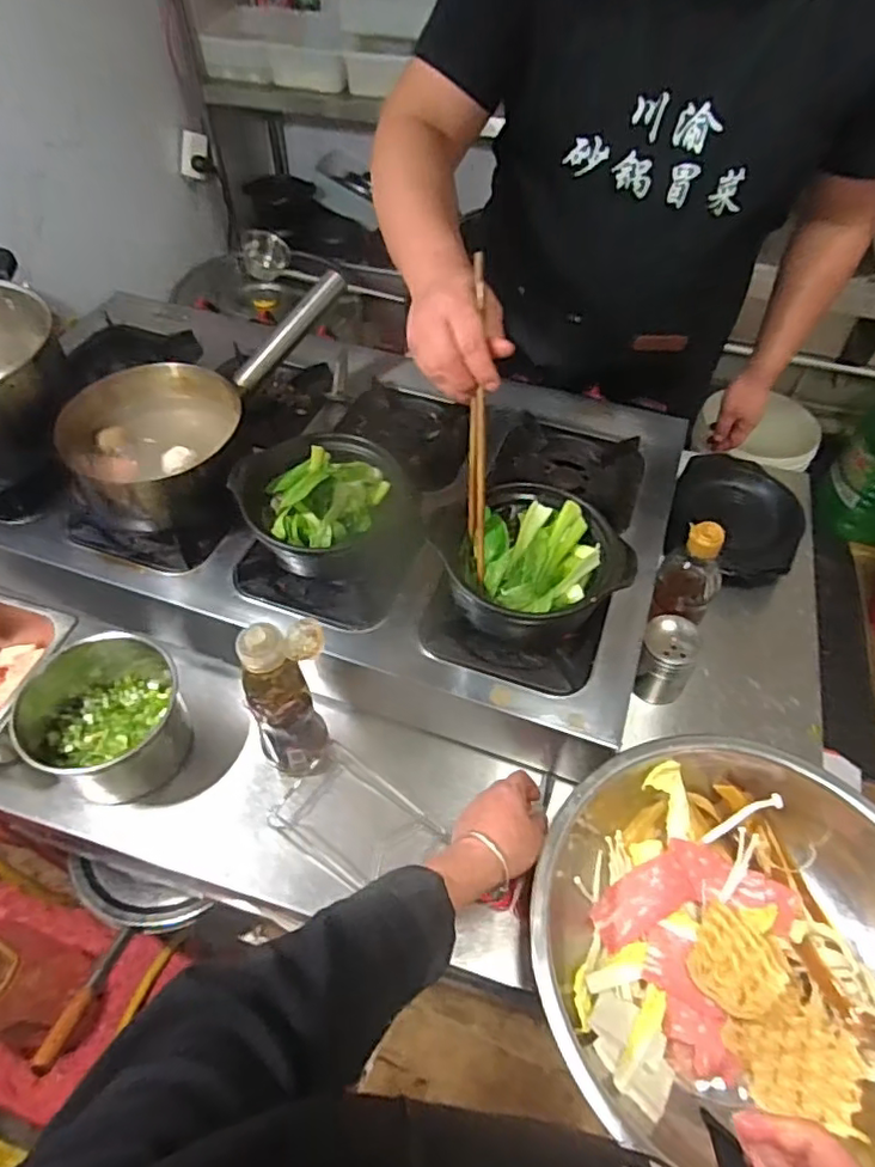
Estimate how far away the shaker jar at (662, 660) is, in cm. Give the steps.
Opposite edges: (676, 615), (656, 705)
Real size ≈ 10.8 cm
Apparent size = sqrt((676 - 656)^2 + (705 - 615)^2) = 92 px
Focal length ≈ 680 px
Distance from the camera = focal length * real size / apparent size = 680 * 10.8 / 92 = 79.8 cm
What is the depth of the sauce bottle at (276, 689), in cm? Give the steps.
Opposite edges: (276, 626), (285, 774)
Real size ≈ 14.4 cm
Apparent size = sqrt((285 - 276)^2 + (774 - 626)^2) = 148 px
Distance from the camera = focal length * real size / apparent size = 680 * 14.4 / 148 = 66.2 cm
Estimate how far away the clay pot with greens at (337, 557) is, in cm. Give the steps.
Opposite edges: (232, 495), (415, 496)
Real size ≈ 19.9 cm
Apparent size = sqrt((415 - 232)^2 + (496 - 495)^2) = 183 px
Distance from the camera = focal length * real size / apparent size = 680 * 19.9 / 183 = 73.9 cm
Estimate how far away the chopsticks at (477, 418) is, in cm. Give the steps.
Opposite edges: (477, 252), (477, 581)
Real size ≈ 32.3 cm
Apparent size = 581 - 252 = 329 px
Distance from the camera = focal length * real size / apparent size = 680 * 32.3 / 329 = 66.8 cm
